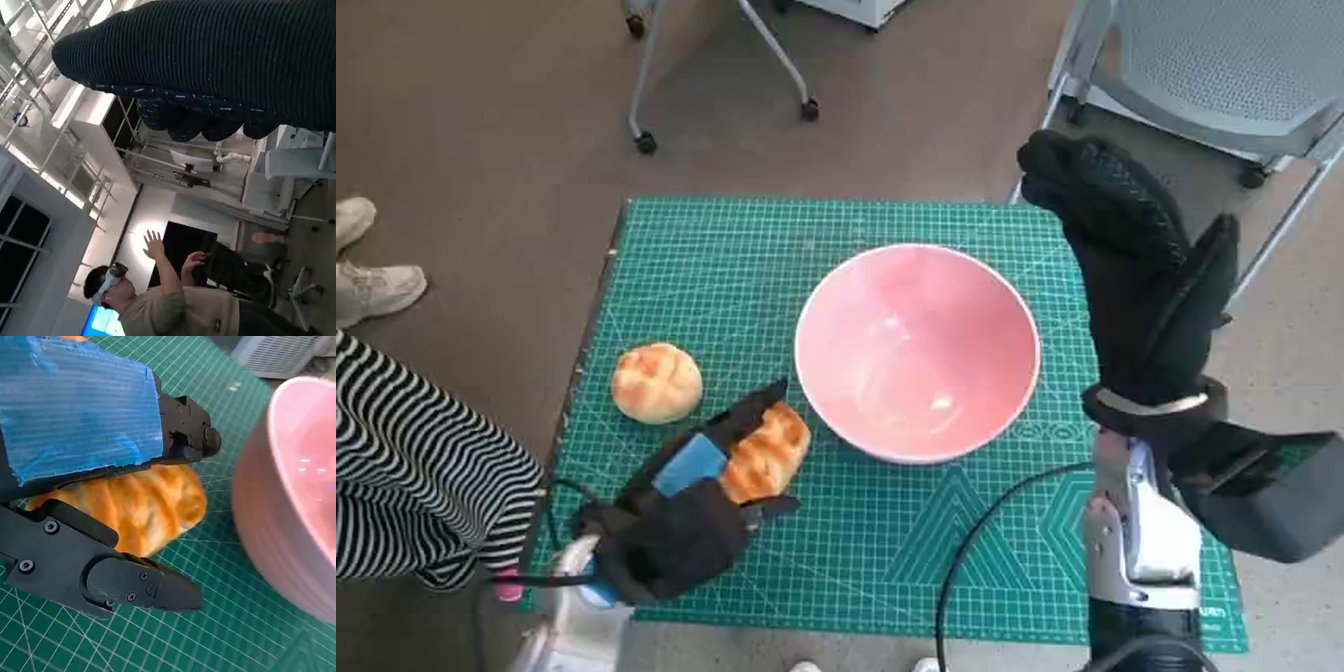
How much farther the surface at (287, 267) is than the surface at (8, 117) from the camera: 1.0 m.
The surface at (8, 117) and the surface at (287, 267) sit about 3.7 m from each other.
The surface at (15, 322) sits 3.0 m from the camera.
In terms of distance to the camera, between the surface at (210, 204) and the surface at (92, 107) the larger belongs to the surface at (210, 204).
The surface at (131, 140) lies at roughly 5.2 m from the camera.
The range from the camera to the surface at (306, 299) is 2.7 m.
Measured in 3D, the distance from the surface at (131, 140) to the surface at (210, 204) is 1.9 m.
